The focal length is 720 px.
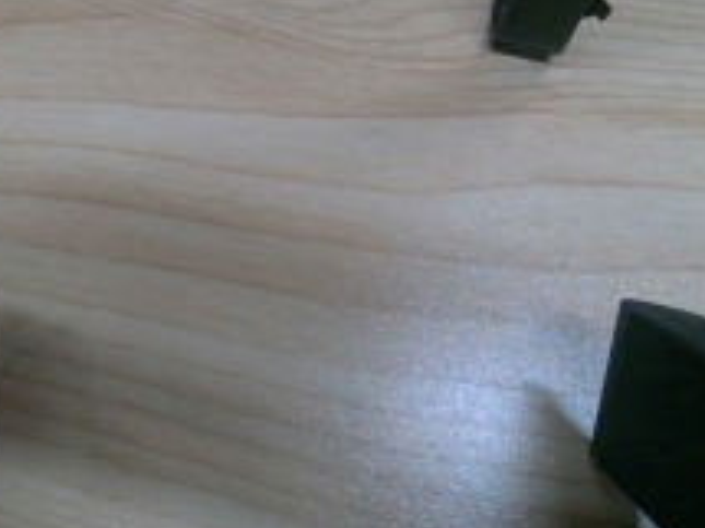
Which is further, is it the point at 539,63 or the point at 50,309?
the point at 539,63

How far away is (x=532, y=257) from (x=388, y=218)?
0.013 metres

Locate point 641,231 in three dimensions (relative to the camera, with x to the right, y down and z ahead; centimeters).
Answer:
(2.4, -0.3, 6.7)

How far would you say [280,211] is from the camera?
6.2 cm

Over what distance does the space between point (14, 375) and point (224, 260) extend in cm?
1.9

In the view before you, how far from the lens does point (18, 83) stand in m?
0.065

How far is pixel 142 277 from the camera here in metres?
0.057

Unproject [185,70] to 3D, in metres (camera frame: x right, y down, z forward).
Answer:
(-0.017, -0.019, 0.069)

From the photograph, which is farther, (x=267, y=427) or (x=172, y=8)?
(x=172, y=8)

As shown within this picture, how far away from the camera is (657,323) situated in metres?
0.046

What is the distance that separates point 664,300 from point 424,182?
22 millimetres

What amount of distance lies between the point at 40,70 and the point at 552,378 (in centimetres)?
5.4

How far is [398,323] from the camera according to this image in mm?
59

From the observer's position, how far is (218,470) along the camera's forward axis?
0.051m

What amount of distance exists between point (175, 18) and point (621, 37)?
0.046 metres

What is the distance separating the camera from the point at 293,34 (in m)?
0.073

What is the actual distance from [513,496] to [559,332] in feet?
0.047

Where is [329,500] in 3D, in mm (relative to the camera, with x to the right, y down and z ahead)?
(-2, 17, 51)

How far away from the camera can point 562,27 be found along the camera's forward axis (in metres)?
0.069

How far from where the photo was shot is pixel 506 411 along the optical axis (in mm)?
57
